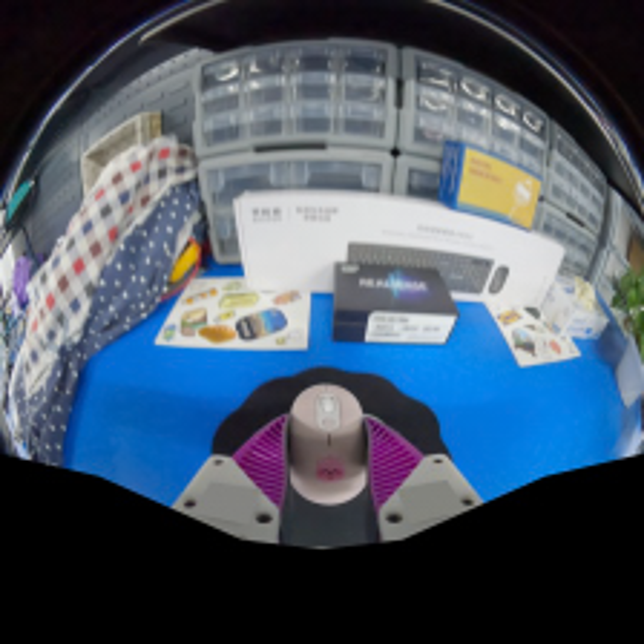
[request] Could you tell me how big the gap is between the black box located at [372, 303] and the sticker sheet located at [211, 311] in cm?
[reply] around 3.3 centimetres
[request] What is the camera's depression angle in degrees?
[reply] around 43°
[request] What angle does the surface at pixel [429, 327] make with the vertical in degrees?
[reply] around 0°
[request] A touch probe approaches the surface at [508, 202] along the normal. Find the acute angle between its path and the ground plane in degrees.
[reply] around 1°
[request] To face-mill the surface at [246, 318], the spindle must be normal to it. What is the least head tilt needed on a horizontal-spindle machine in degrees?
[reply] around 88°
